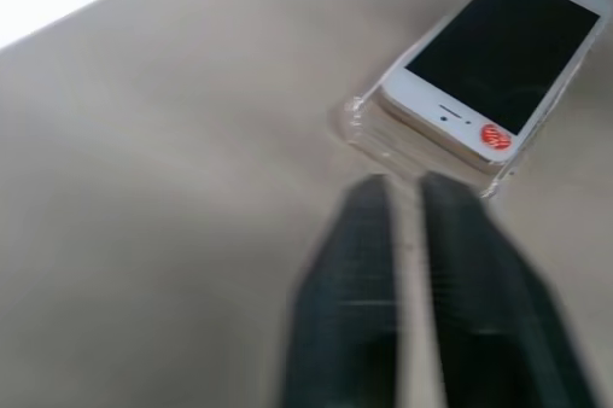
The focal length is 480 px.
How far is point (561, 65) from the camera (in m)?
0.183
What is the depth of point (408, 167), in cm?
15.8
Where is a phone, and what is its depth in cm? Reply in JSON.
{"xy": [477, 82], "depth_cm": 17.1}
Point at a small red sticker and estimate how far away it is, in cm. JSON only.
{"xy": [492, 137], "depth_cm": 15.7}
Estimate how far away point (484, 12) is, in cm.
19.5
